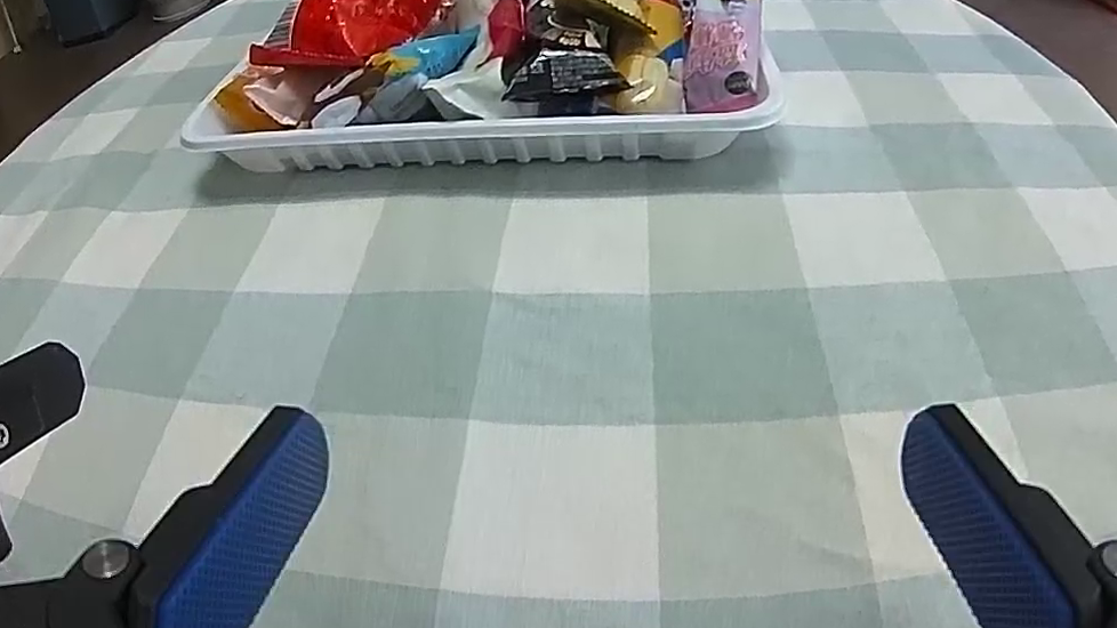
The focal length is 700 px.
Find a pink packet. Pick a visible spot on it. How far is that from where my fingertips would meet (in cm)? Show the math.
Where the fingertips would meet: pixel (619, 403), depth ≈ 12.9 cm
Pink packet: pixel (731, 31), depth ≈ 28.8 cm
Forward = object depth − fingertip depth = 28.8 − 12.9 = 15.9 cm
Right of the fingertips ≈ 4.9 cm
Down from the fingertips ≈ -11.3 cm
Distance = √(forward² + right² + down²) = √(15.9² + 4.9² + (-11.3)²) = 20.1 cm
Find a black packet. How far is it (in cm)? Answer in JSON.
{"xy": [560, 77], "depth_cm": 28.1}
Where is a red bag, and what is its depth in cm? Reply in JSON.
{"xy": [371, 8], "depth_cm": 31.5}
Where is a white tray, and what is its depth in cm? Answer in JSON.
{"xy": [485, 142], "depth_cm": 28.1}
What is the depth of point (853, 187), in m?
0.270
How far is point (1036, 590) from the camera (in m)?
0.062
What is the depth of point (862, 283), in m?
0.227
